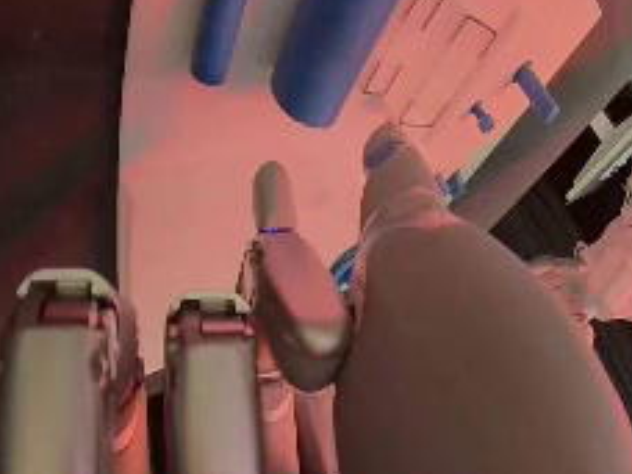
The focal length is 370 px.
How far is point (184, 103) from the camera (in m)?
0.139
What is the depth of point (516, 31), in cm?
23.1
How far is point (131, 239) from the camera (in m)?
0.176
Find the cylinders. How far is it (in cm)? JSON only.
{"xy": [336, 23], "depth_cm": 12.3}
